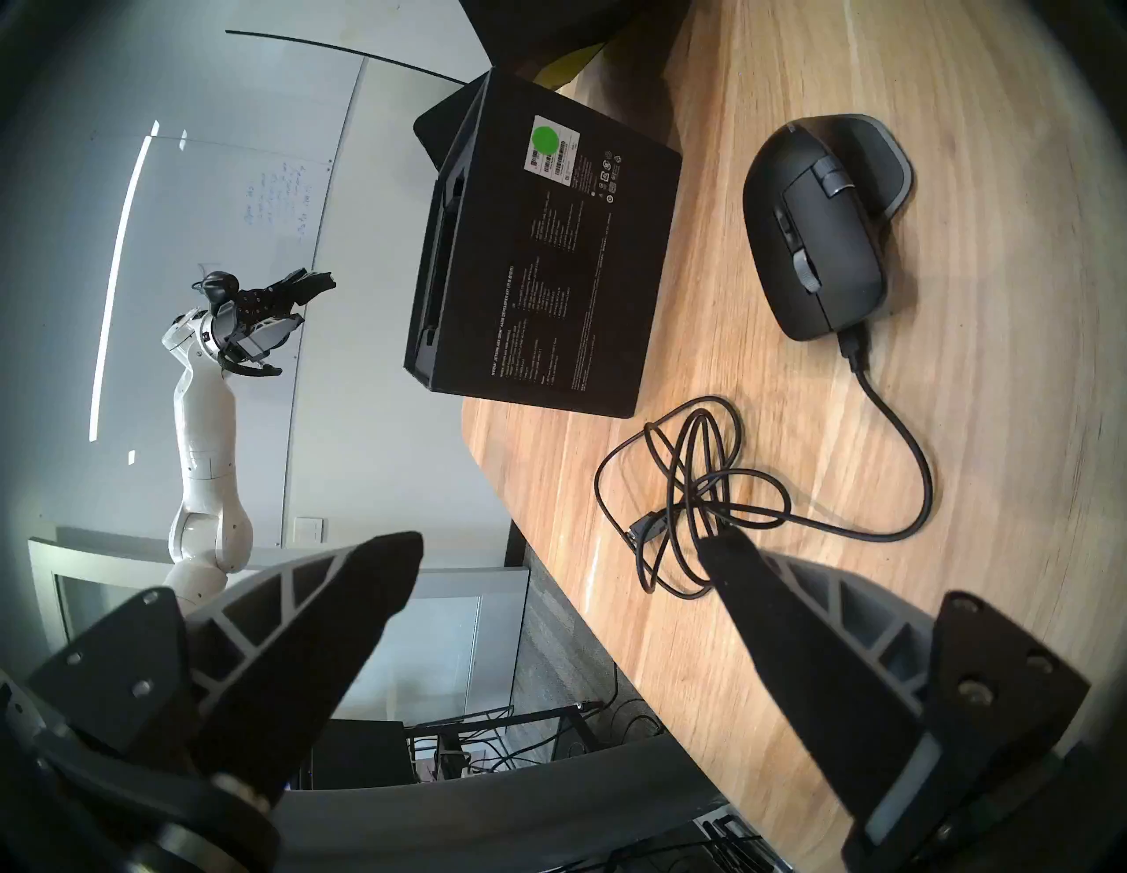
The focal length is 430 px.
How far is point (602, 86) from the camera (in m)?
0.453
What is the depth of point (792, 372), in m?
0.211
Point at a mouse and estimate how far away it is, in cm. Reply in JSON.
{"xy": [812, 234], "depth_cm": 16.6}
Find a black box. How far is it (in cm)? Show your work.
Location: (546, 240)
Endpoints: (515, 402), (572, 101)
Span in pixels = √((572 − 515)² + (402 − 101)²) = 306 px
True span ≈ 20.6 cm
Distance = focal length × true span ÷ span in pixels = 430 × 20.6 ÷ 306 = 28.9 cm
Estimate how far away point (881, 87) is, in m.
0.165
